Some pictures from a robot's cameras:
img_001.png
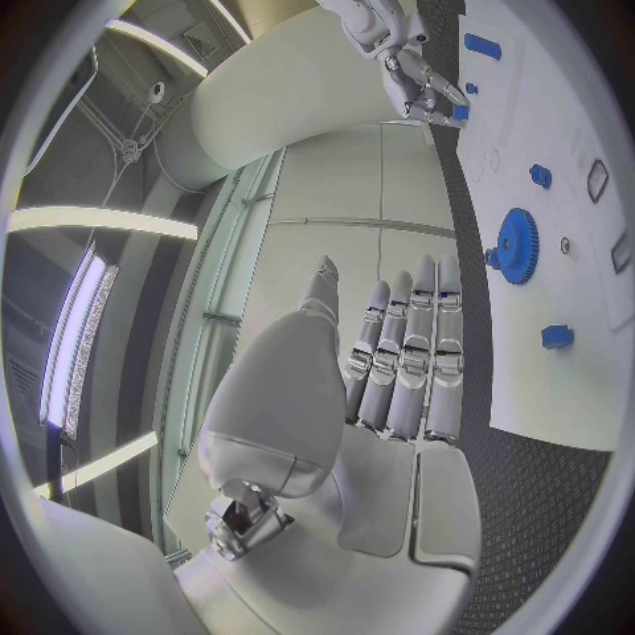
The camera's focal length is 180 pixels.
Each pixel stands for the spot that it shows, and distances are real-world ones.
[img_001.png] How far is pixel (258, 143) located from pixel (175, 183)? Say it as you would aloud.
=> One hundred six centimetres
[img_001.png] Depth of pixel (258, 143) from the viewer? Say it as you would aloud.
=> One hundred twenty-eight centimetres
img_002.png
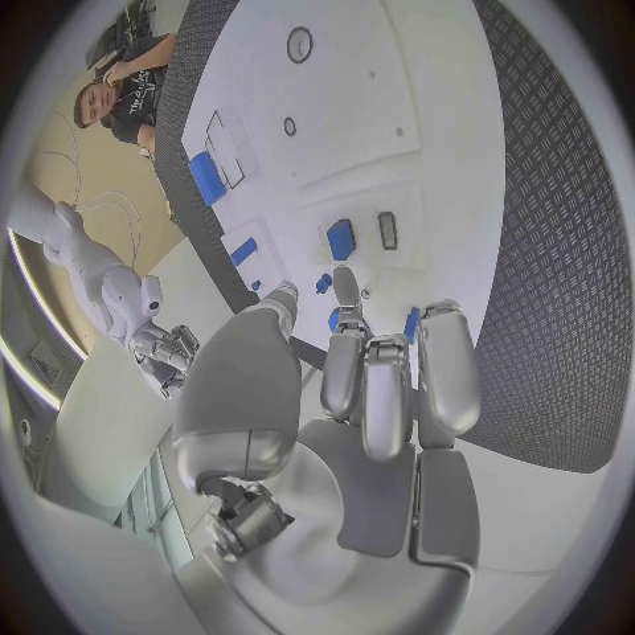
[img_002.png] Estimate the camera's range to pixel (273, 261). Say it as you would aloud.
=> Twenty-three centimetres
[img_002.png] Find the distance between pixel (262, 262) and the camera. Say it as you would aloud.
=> Twenty-five centimetres
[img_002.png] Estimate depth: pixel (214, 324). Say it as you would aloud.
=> One hundred forty-two centimetres
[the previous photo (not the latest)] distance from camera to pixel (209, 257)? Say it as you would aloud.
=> One hundred sixty-six centimetres
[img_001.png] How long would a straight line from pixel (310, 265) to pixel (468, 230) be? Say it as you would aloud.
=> Ninety-five centimetres
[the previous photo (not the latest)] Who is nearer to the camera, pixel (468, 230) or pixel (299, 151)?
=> Pixel (468, 230)
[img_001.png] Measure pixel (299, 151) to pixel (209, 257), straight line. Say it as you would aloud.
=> One hundred twenty-seven centimetres
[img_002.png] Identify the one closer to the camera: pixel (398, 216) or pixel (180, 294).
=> Pixel (398, 216)
